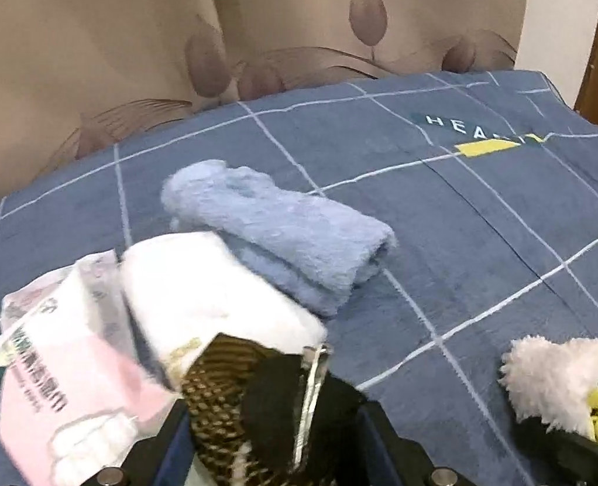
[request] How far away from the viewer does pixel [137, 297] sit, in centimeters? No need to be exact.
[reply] 14 cm, roughly.
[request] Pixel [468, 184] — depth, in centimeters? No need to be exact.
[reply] 24 cm.
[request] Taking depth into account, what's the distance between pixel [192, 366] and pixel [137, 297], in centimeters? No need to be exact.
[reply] Around 5 cm, point to point.
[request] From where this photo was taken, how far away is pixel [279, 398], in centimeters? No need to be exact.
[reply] Depth: 10 cm.
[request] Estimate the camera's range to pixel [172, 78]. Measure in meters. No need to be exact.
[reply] 0.29 m from the camera.
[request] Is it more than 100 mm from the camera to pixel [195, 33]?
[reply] yep
